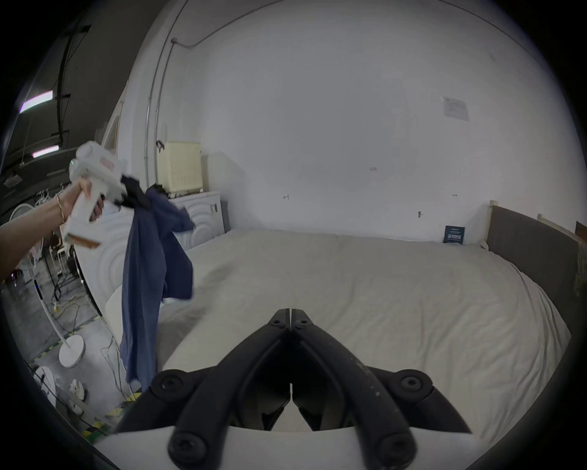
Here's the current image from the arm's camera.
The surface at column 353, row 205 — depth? 110 cm
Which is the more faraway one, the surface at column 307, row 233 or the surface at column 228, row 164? the surface at column 228, row 164
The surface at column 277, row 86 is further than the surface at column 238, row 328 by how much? 62 cm
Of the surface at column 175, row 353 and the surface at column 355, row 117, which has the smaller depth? the surface at column 175, row 353
